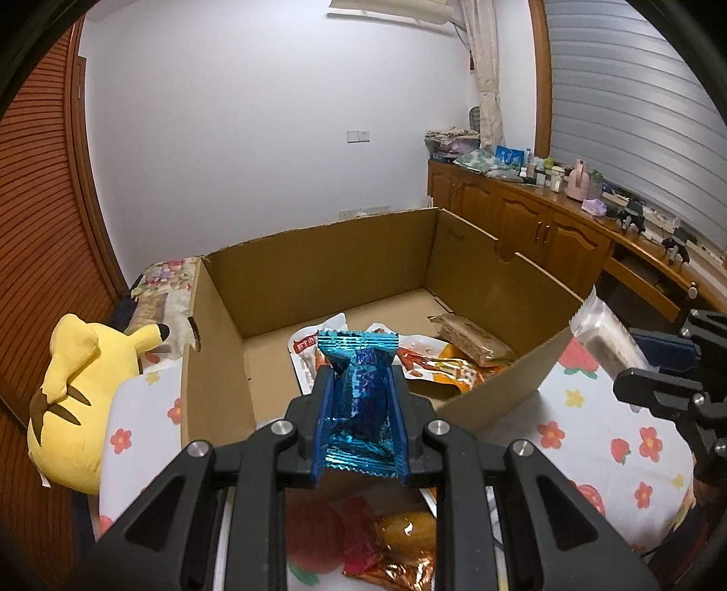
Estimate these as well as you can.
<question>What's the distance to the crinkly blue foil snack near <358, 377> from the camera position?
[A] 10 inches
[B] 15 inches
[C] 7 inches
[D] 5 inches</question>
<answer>[D]</answer>
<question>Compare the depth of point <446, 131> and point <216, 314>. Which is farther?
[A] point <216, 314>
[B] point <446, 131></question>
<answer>[B]</answer>
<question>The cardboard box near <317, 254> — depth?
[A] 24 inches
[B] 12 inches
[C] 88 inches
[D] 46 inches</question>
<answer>[B]</answer>
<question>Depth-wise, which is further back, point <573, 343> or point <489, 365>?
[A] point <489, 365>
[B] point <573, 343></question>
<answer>[B]</answer>
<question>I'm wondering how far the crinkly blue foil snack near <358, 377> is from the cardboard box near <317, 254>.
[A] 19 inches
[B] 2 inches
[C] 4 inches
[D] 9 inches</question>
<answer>[D]</answer>
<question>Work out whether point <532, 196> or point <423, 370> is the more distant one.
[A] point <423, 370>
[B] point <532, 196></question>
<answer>[B]</answer>
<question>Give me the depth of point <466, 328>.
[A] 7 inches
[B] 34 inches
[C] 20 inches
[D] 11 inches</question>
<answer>[D]</answer>
